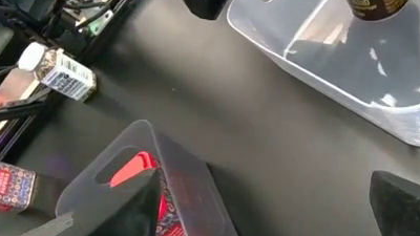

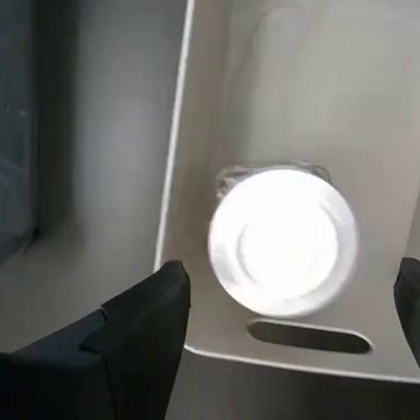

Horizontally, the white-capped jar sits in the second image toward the right.
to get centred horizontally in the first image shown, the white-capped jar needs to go right.
